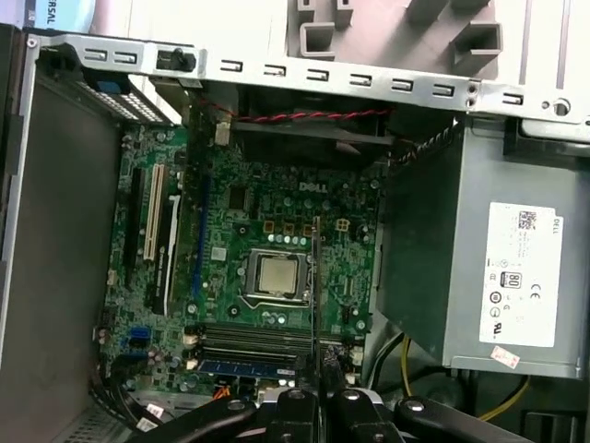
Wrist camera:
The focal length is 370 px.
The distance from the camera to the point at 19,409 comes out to 242 mm.
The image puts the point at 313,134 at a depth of 199 mm.
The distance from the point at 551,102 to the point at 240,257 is 256 mm.
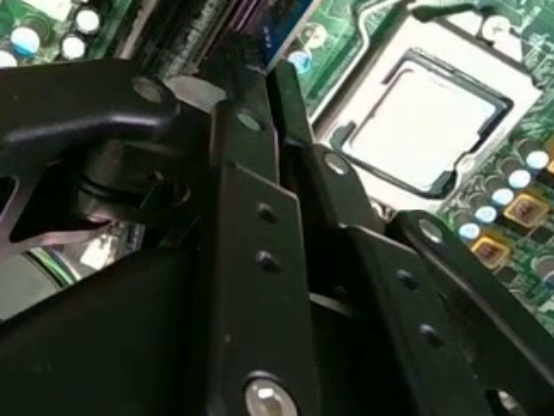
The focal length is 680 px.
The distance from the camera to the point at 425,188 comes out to 206 mm.
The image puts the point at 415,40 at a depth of 179 mm.
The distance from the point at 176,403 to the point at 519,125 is 157 mm.
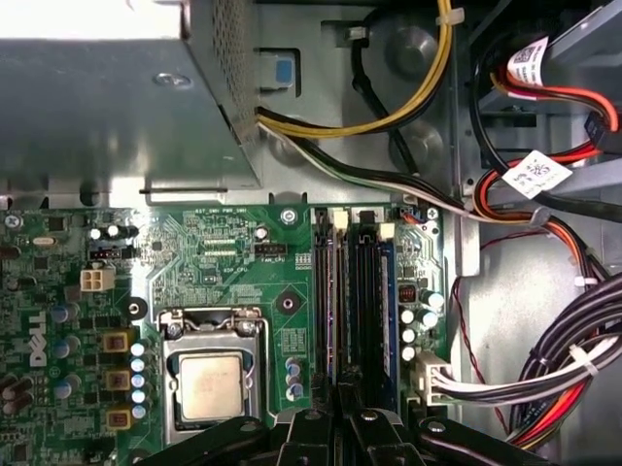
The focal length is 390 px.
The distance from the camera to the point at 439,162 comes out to 208 mm.
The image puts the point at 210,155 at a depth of 121 mm.
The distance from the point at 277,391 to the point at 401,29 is 202 mm.
